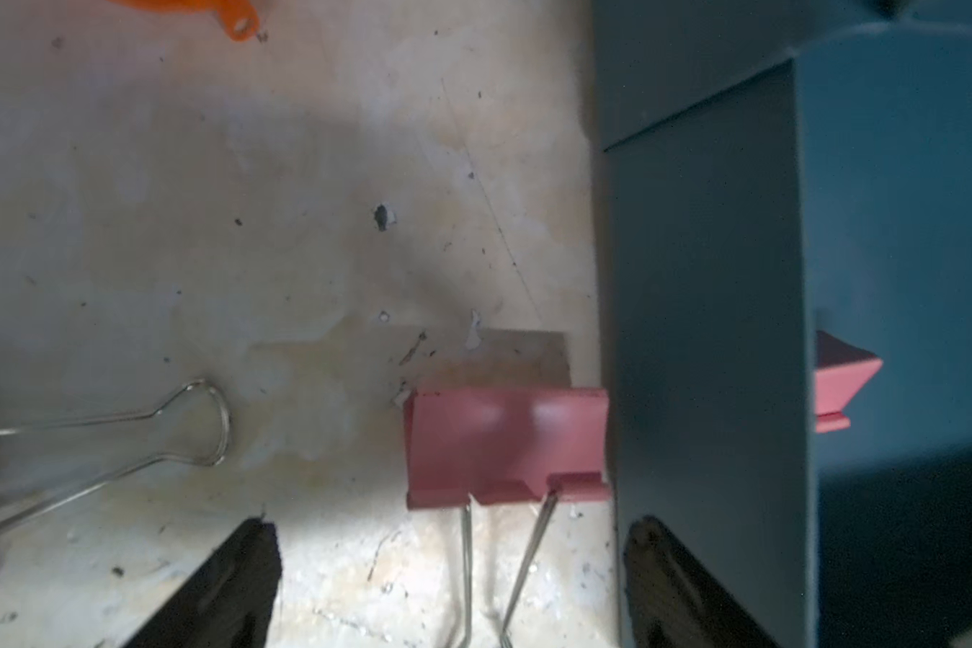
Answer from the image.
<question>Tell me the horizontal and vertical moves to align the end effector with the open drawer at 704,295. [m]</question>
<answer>0.052 m right / 0.036 m up.</answer>
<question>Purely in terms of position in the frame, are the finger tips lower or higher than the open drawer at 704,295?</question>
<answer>Lower.</answer>
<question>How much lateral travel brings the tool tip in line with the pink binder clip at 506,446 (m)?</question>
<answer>0.011 m right.</answer>
